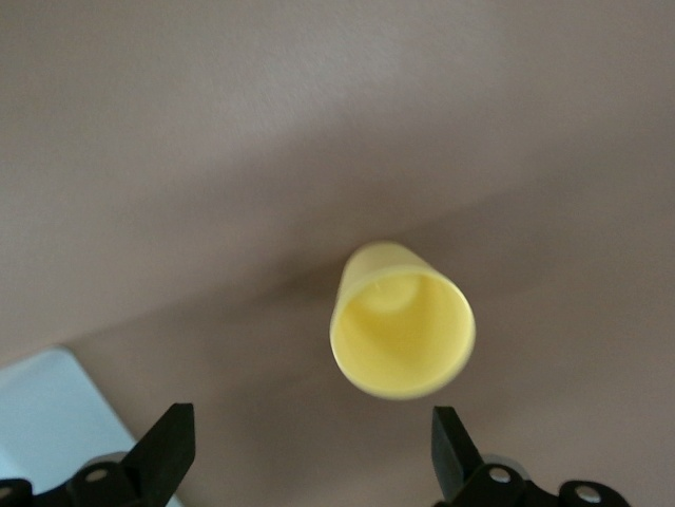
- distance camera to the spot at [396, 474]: 0.351 meters
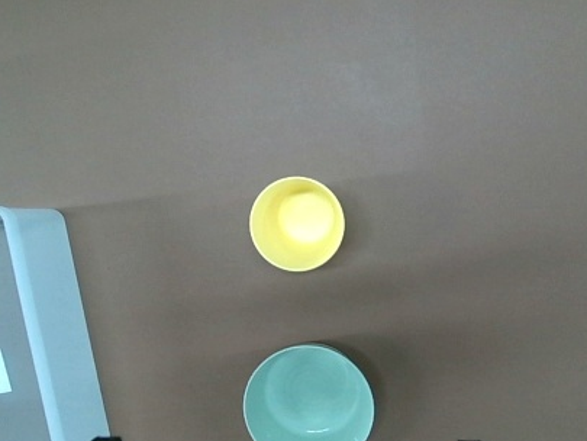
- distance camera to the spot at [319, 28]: 0.520 meters
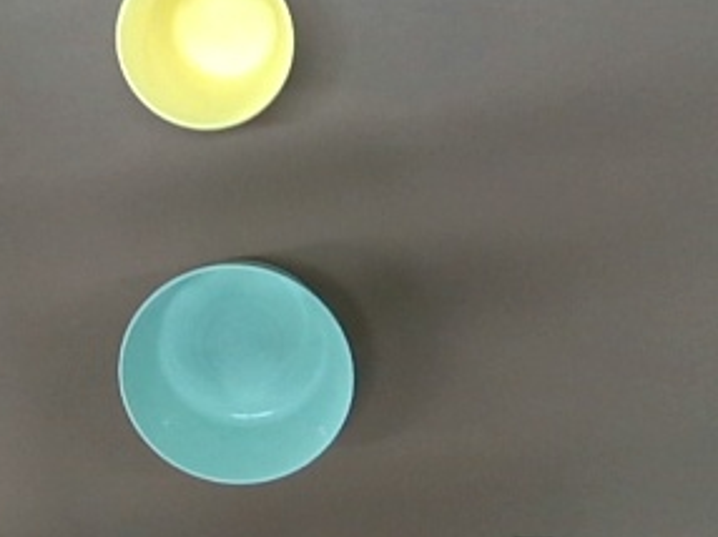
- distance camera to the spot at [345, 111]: 0.502 meters
